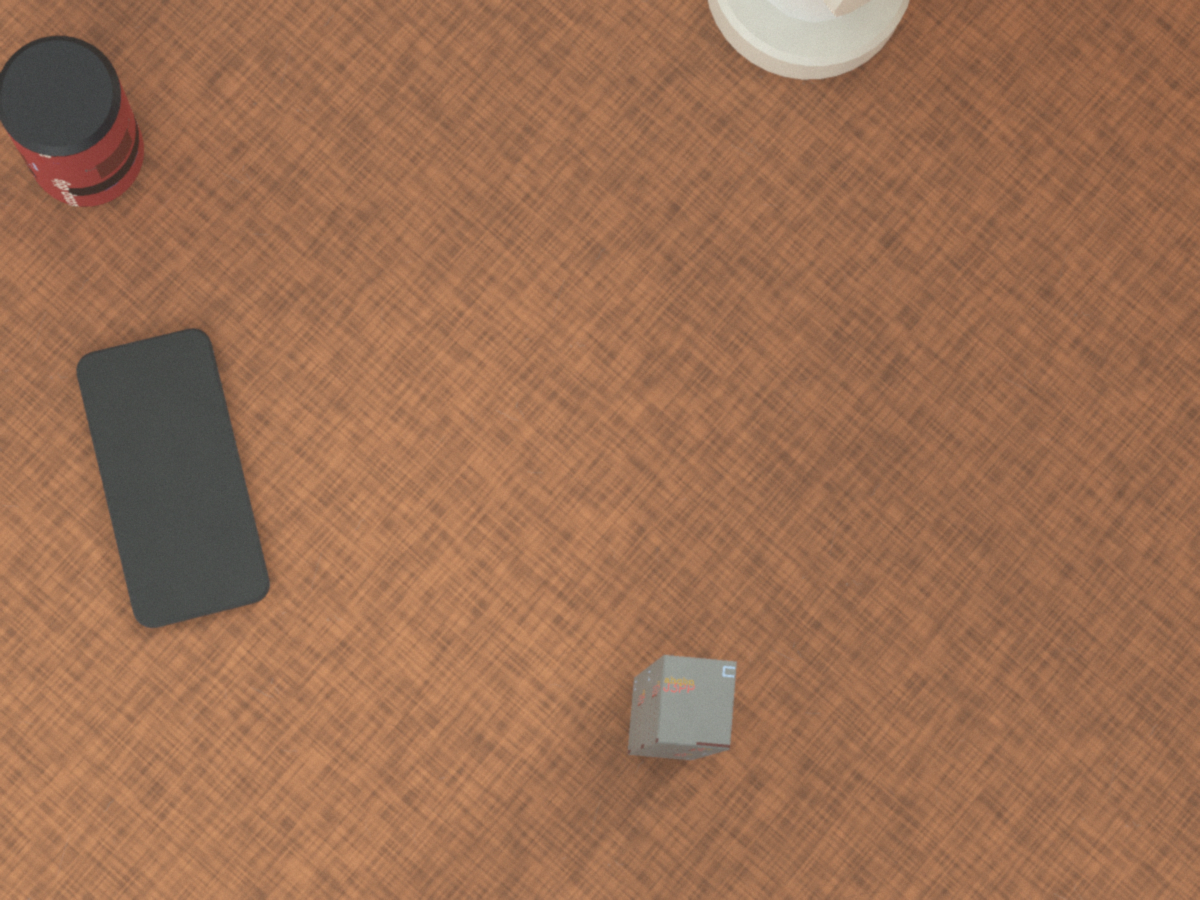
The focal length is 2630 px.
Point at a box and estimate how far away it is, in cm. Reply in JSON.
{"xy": [682, 708], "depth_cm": 128.9}
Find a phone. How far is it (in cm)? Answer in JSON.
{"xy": [172, 478], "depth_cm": 147.6}
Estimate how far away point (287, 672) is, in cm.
147.3
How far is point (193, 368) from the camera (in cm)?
148.6
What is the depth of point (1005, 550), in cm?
150.9
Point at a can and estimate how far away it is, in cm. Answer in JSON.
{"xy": [71, 120], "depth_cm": 138.6}
